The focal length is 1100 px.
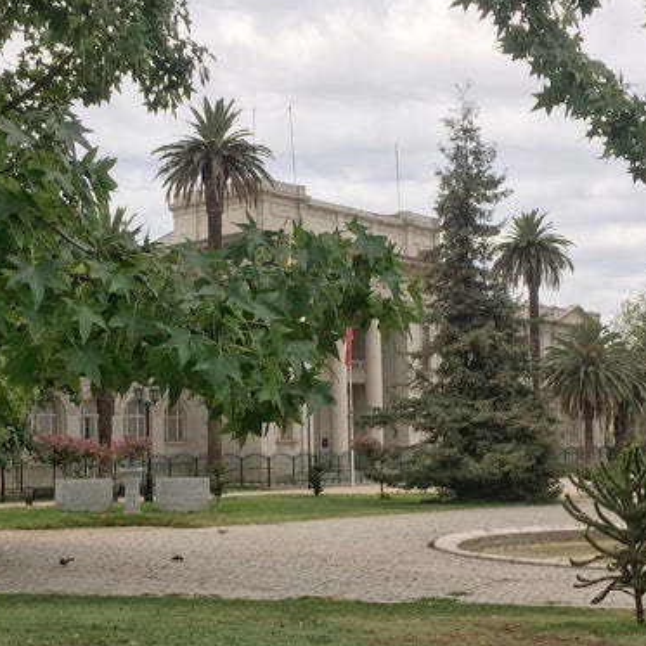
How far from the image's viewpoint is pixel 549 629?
29.6 feet

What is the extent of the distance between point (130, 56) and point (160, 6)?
10.9ft

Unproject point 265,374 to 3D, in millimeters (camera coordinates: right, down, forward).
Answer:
(-178, 162, 3434)

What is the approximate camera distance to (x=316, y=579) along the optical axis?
1454cm

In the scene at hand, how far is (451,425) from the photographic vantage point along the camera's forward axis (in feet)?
125

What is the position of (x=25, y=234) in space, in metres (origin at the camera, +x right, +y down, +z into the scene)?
(-0.91, -0.27, 3.35)

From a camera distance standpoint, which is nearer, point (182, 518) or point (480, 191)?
point (182, 518)

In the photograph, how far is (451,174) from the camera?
41.5m

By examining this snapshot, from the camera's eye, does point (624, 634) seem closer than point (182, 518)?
Yes

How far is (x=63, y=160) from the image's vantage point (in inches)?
160

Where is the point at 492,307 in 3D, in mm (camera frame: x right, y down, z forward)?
(6197, -548, 40817)

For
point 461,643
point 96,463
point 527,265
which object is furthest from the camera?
point 527,265

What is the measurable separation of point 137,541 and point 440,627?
1312 centimetres

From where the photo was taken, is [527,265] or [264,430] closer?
[264,430]

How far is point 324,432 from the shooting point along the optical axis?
64.8 m

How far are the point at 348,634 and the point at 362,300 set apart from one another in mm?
5349

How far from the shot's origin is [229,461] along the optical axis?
58956 millimetres

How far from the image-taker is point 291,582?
14.1 m

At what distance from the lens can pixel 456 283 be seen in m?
40.8

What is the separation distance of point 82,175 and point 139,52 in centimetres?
488

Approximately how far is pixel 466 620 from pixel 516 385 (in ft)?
101

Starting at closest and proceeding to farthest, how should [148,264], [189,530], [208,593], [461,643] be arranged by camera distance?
[148,264], [461,643], [208,593], [189,530]

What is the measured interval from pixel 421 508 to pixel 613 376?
17.9m
